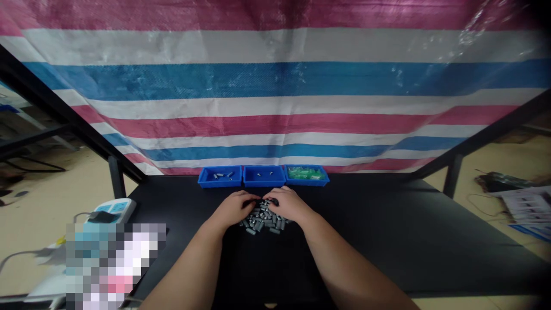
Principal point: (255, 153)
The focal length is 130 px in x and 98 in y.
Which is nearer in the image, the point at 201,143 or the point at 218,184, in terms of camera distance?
the point at 201,143

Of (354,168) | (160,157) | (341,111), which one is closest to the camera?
(341,111)

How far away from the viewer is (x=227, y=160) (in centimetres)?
49.5

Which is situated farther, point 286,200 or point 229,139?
point 229,139

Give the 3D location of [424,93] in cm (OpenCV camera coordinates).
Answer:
(39.1, -18.6, 31.2)

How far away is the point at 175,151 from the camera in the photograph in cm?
43.9

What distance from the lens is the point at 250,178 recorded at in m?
0.52

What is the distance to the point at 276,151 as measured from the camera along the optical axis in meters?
0.46

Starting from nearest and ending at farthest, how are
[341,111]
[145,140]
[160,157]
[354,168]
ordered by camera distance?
[341,111] → [145,140] → [160,157] → [354,168]

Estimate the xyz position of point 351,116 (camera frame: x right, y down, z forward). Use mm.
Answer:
(252, -134, 354)

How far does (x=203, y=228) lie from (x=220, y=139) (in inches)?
11.56

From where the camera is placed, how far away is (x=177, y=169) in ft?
1.76

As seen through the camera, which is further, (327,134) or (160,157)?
(160,157)

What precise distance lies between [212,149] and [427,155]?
876 millimetres

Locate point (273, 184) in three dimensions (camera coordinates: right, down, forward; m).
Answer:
(0.064, 0.139, 0.480)

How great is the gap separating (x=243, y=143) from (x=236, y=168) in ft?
0.61

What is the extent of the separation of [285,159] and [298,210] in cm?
23.1

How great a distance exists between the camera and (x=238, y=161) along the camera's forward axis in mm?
507

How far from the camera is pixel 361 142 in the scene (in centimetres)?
42.3

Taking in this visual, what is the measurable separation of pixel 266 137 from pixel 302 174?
0.23m

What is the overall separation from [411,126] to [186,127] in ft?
2.04

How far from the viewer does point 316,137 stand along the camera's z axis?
1.351ft

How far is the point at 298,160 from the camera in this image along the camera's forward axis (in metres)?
0.50
